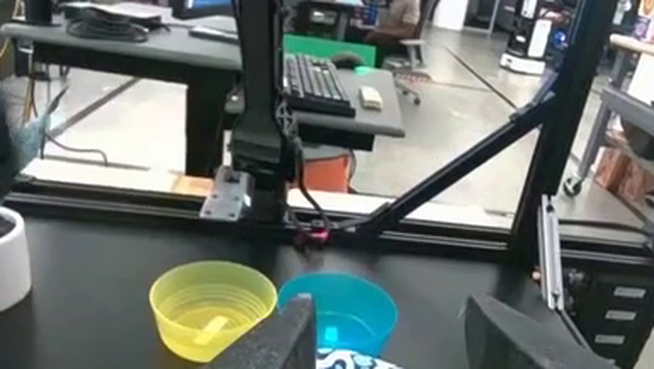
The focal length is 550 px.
Depth estimate for point 293,121, please. Measure in cm.
67.7
How far away from the viewer does point 452,41 sit? Measure in cm.
489.9
hey which is further back, point 495,233 or point 642,60
point 642,60
What's the distance to point 19,318 from the camera position? Measure in cm.
51.6
i need the depth for point 14,291
Measure in cm.
53.2
